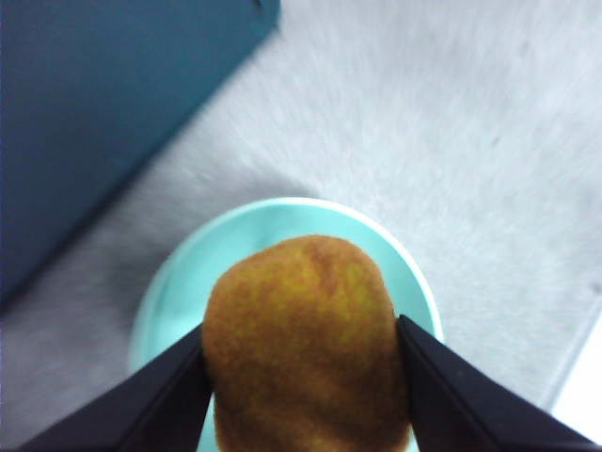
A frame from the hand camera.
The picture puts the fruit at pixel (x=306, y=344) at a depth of 4 inches.
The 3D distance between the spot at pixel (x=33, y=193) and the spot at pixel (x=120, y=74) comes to 3 inches.
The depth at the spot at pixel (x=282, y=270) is 4 inches.
